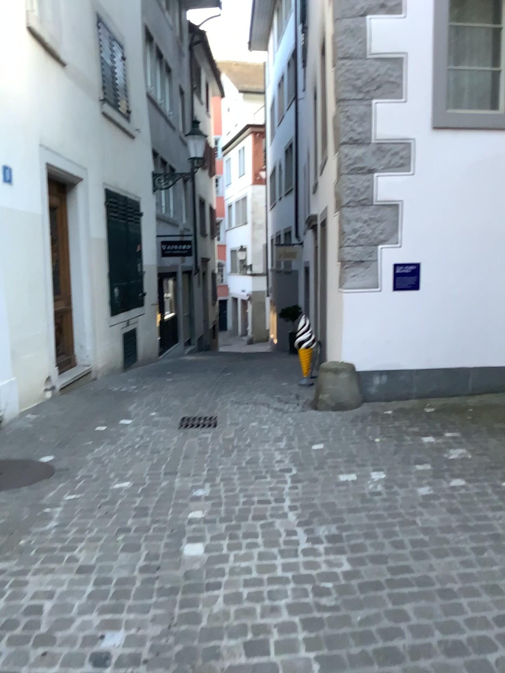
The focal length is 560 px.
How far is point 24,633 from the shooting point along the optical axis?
2.12 meters

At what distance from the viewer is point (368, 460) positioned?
3988mm

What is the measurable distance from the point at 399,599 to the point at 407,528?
2.14 ft

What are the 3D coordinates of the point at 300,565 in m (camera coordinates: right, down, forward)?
(0.22, 1.08, 2.56)

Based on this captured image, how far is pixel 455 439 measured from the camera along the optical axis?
4414 mm

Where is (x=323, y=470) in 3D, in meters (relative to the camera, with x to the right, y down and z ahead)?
(0.49, 0.97, 3.82)

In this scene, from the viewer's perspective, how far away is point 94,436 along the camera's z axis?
16.1 feet

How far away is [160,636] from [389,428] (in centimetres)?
319

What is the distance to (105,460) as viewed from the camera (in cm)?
427

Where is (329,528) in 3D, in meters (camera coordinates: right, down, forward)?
(0.40, 1.04, 2.91)

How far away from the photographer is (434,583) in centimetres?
233

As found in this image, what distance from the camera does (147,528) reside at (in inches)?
119

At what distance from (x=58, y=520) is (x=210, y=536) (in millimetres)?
914

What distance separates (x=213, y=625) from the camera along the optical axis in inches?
83.7

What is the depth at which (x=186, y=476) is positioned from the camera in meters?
3.88
